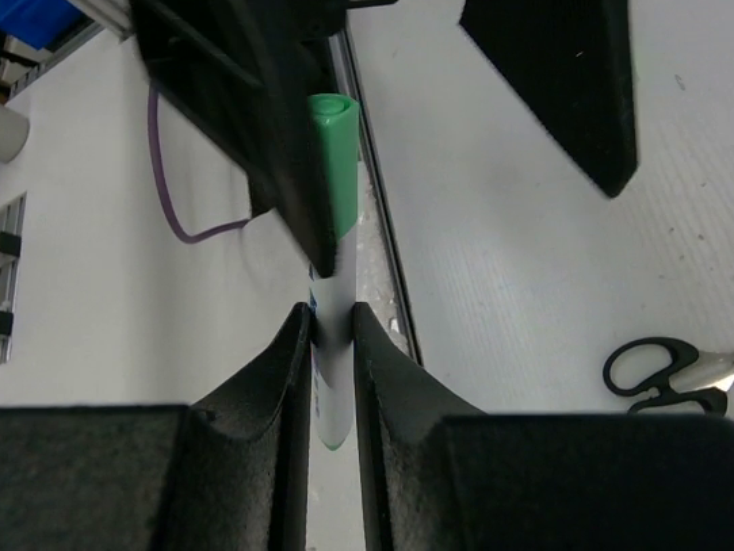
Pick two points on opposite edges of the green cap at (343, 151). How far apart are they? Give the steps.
Real size: about 2.7 cm
Endpoints: (332, 94), (357, 216)
Size in pixels = sqrt((357 - 332)^2 + (216 - 94)^2) = 125 px
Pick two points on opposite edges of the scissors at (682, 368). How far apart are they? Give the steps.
Real size: about 3.3 cm
Endpoints: (681, 402), (683, 342)
Size in pixels = sqrt((683 - 681)^2 + (402 - 342)^2) = 60 px
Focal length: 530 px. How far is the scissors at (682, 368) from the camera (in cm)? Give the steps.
Depth = focal length * real size / size in pixels = 530 * 3.3 / 60 = 29.1 cm
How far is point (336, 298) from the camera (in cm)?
12.4
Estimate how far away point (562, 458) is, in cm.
3.2
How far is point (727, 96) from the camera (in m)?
0.326
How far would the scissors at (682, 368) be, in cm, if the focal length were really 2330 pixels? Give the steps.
Depth = focal length * real size / size in pixels = 2330 * 3.3 / 60 = 128.2 cm
